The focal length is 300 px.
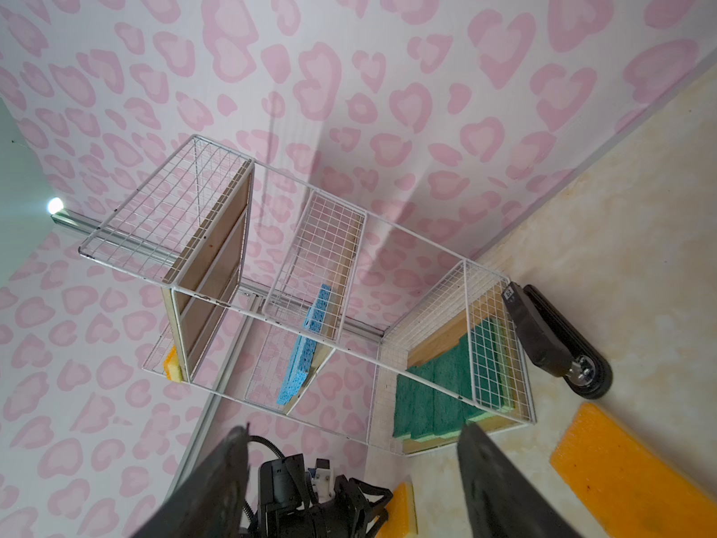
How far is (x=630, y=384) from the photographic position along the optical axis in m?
0.272

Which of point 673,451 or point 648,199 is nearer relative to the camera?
point 673,451

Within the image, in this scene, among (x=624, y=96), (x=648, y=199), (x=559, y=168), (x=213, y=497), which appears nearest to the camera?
(x=213, y=497)

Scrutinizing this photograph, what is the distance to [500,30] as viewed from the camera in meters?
0.341

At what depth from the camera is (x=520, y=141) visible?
429 millimetres

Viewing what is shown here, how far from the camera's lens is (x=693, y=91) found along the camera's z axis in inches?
12.14

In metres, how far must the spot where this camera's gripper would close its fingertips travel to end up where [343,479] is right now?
0.489

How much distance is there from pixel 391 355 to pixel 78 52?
822mm

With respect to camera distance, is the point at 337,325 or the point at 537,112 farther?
the point at 537,112

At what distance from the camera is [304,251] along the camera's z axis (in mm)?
732

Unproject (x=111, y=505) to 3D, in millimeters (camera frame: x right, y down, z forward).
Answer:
(-504, 450, 597)

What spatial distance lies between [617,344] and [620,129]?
26.4 centimetres

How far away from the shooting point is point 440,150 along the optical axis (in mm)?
465

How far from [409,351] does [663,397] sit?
0.451 meters

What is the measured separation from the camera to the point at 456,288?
0.606 meters

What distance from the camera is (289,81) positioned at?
1.438ft

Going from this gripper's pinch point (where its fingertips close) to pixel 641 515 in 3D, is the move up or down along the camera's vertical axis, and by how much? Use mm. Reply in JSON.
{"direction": "down", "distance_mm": 115}

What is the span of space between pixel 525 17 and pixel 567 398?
0.382 m

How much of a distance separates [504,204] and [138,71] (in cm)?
62.8

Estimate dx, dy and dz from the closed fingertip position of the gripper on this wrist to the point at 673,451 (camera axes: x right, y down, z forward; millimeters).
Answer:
(240, 78, 137)

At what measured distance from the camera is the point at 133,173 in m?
0.648

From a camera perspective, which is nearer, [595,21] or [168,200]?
[595,21]

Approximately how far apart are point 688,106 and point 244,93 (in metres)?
0.539

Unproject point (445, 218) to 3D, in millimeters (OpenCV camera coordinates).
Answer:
(160, -87, 562)

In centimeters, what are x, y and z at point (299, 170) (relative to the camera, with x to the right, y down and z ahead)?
(-10.9, -16.9, 55.3)

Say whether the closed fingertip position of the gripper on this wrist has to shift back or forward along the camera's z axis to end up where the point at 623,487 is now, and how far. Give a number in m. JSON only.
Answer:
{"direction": "forward", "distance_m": 0.141}

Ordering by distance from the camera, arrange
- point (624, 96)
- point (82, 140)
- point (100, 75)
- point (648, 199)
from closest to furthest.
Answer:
point (648, 199) → point (624, 96) → point (100, 75) → point (82, 140)
